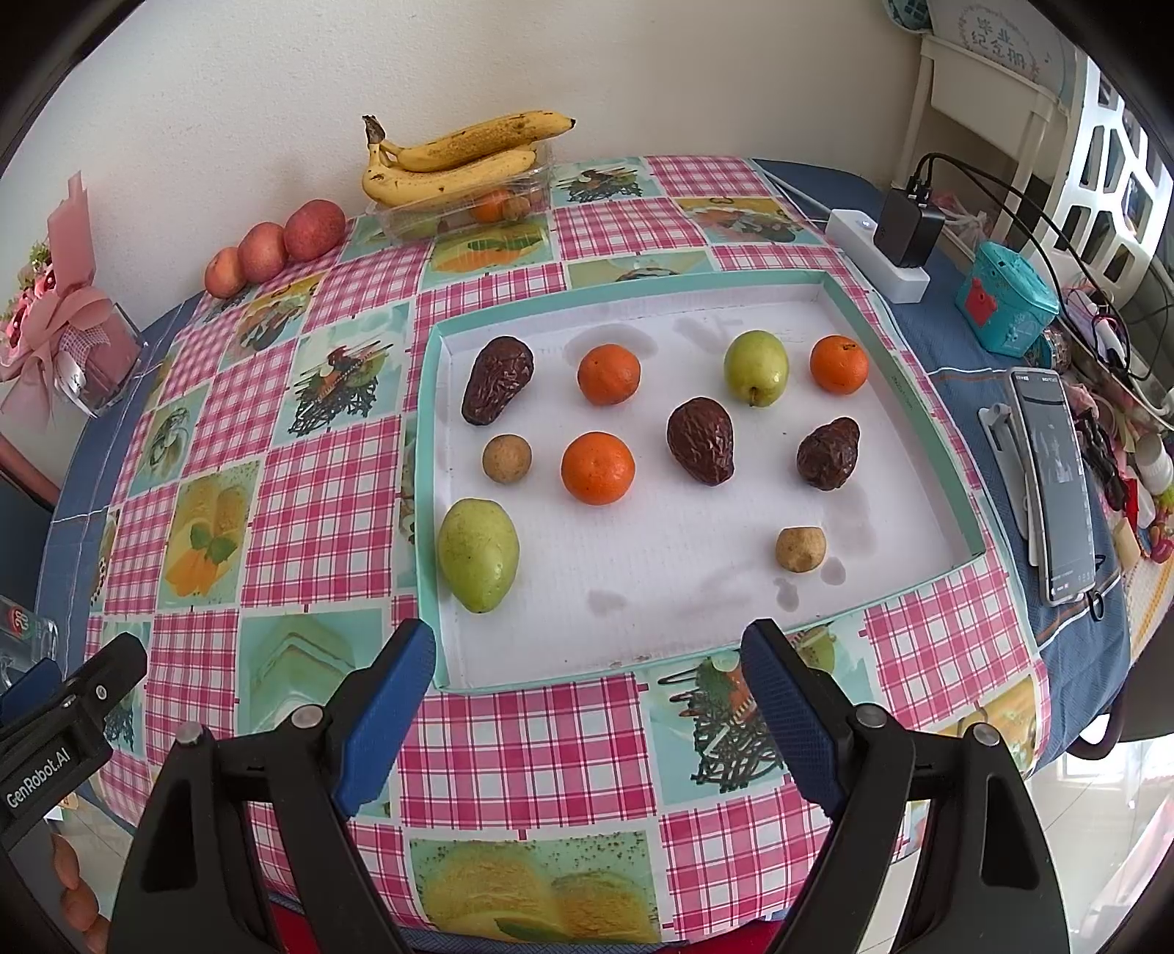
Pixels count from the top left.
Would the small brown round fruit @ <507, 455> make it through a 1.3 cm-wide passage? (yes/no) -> no
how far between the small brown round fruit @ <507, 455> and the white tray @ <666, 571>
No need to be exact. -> Roughly 10 cm in a straight line.
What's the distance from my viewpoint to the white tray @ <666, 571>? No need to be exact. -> Depth: 22 cm.
